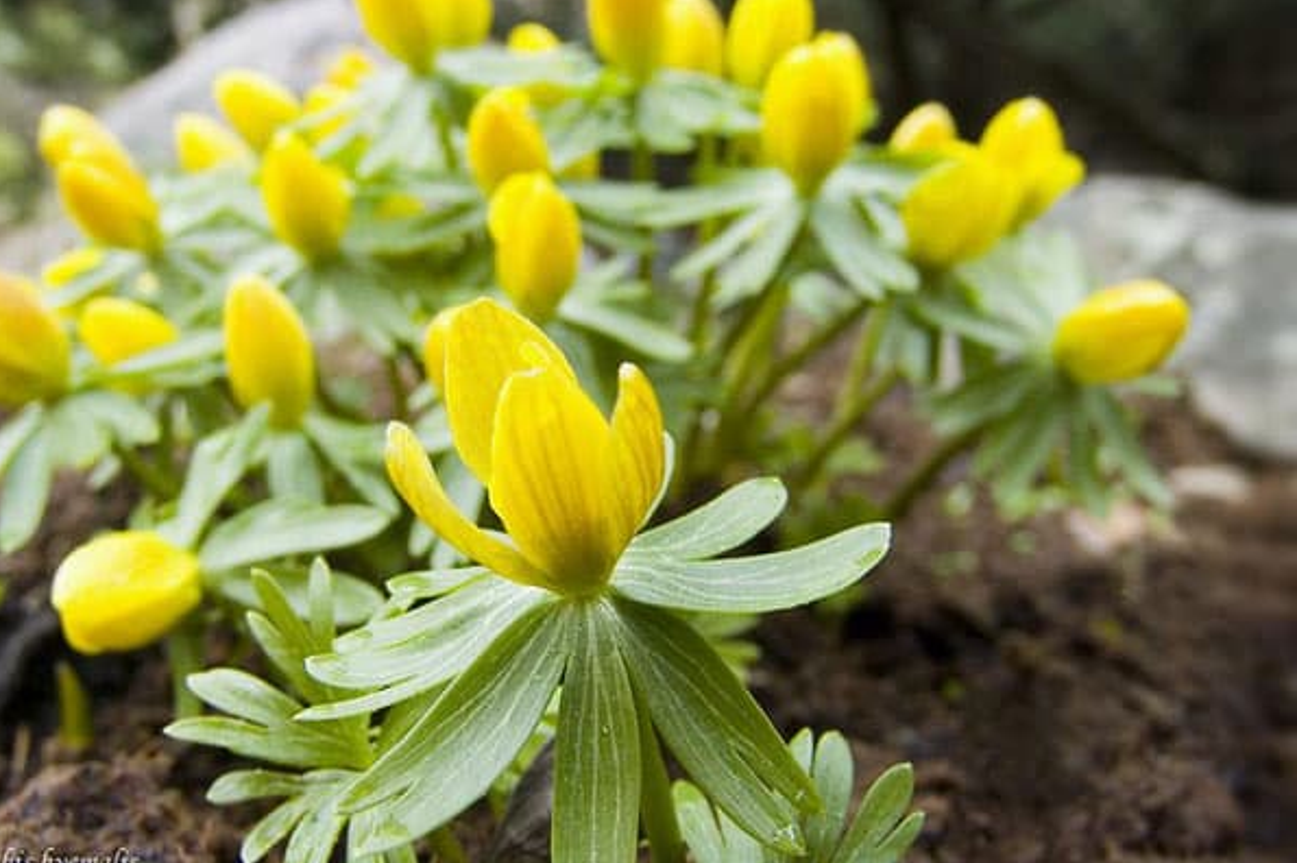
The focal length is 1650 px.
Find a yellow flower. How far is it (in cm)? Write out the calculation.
Pixel: (535, 454)
Edge pixels: (445, 325), (611, 572)
Size in the image = sqrt((611 - 445)^2 + (572 - 325)^2) = 298 px
Real size: about 2.4 cm
Distance = focal length * real size / size in the image = 1650 * 2.4 / 298 = 13.3 cm
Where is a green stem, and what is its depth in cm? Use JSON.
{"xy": [661, 822], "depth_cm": 14.5}
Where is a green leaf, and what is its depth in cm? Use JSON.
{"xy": [596, 783], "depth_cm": 13.1}
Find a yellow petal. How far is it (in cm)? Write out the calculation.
Pixel: (554, 478)
Edge pixels: (532, 371), (578, 591)
Size in the image = sqrt((578 - 532)^2 + (591 - 371)^2) = 225 px
Real size: about 1.8 cm
Distance = focal length * real size / size in the image = 1650 * 1.8 / 225 = 13.2 cm
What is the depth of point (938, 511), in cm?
31.9
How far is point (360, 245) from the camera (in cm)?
20.7
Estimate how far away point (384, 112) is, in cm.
21.8
